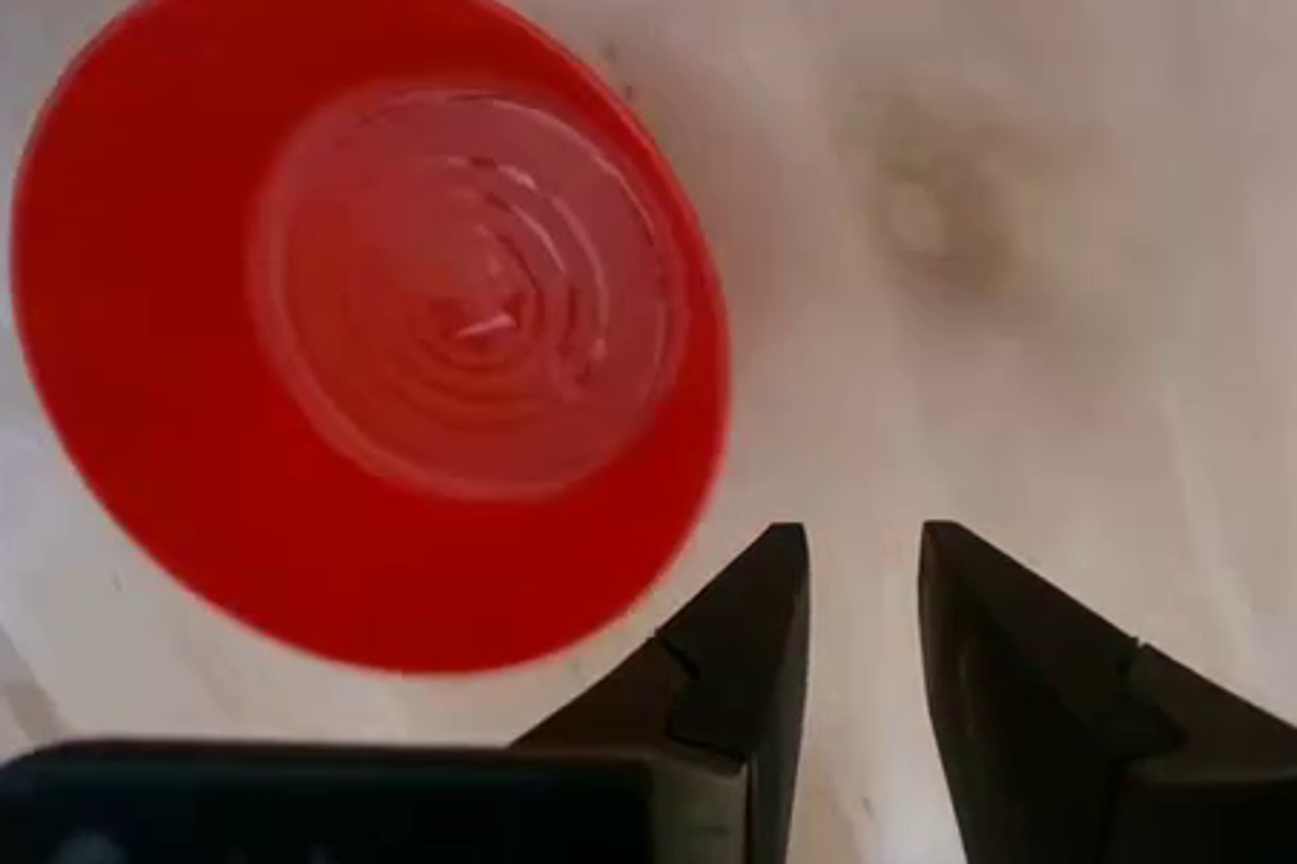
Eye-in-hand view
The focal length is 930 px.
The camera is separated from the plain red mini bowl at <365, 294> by 7.2 inches.
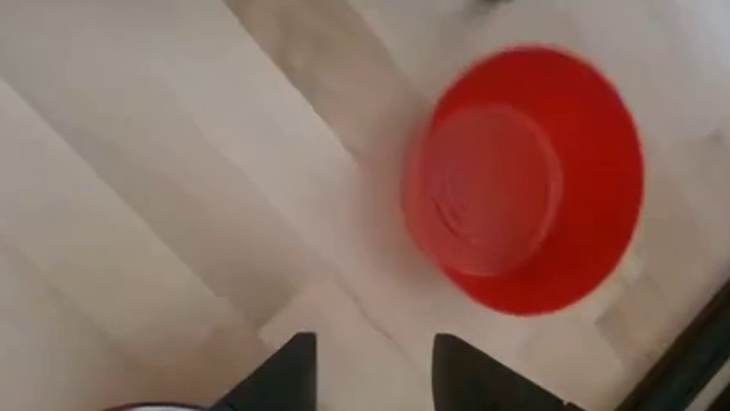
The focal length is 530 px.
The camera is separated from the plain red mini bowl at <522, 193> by 10.9 inches.
